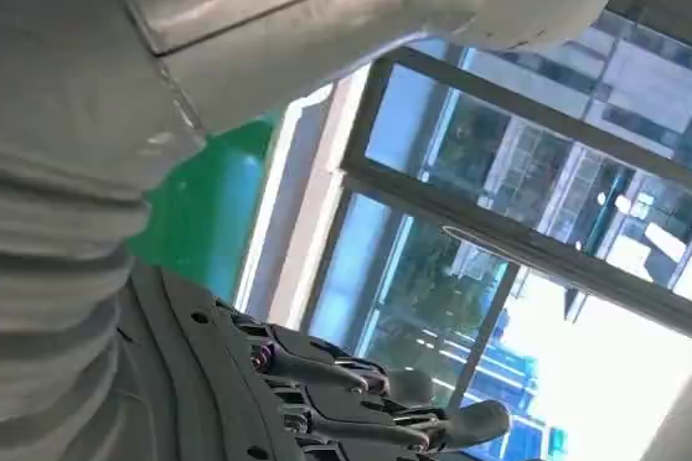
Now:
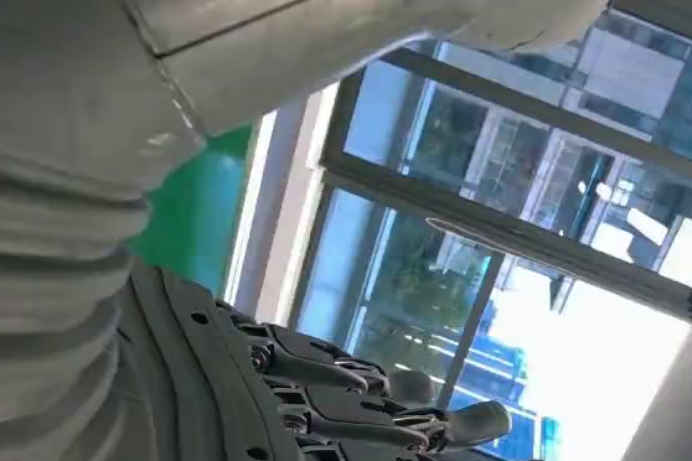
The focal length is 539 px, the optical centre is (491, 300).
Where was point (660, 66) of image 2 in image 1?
[686, 81]
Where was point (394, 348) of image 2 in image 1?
[406, 352]
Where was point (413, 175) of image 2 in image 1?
[432, 182]
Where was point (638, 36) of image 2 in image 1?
[664, 51]
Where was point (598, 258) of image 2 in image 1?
[613, 273]
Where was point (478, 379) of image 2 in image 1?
[488, 387]
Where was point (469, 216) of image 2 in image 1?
[486, 225]
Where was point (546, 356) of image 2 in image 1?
[558, 366]
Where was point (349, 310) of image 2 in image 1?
[362, 312]
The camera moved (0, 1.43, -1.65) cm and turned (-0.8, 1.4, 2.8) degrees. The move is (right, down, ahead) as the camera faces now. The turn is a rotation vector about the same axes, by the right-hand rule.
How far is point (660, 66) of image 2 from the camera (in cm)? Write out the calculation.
Same point in image 1: (686, 81)
Lens distortion: small
Corrected for the turn = (686, 81) rotated by (0.8, -1.4, -2.8) degrees = (661, 65)
Disparity in x = 661 − 660 = 1 px, too small to triangulate
Depth ≈ 265.0 cm
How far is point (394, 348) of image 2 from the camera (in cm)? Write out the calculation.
Same point in image 1: (406, 352)
Lens distortion: small
Corrected for the turn = (406, 352) rotated by (0.8, -1.4, -2.8) degrees = (395, 349)
Disparity in x = 395 − 394 = 1 px, too small to triangulate
Depth ≈ 322.5 cm
